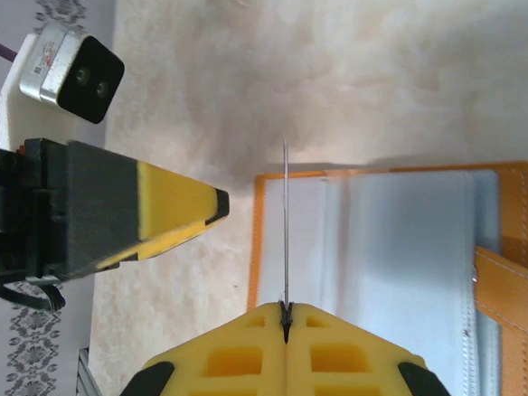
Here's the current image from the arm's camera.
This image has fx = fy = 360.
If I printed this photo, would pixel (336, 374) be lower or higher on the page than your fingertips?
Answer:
Pixel (336, 374) is lower in the photo.
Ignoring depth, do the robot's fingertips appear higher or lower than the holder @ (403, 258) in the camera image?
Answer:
The robot's fingertips are lower in the camera image.
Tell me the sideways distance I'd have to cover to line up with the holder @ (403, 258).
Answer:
5 centimetres to the right.
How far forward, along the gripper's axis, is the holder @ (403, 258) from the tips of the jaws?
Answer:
5 centimetres in the pointing direction.
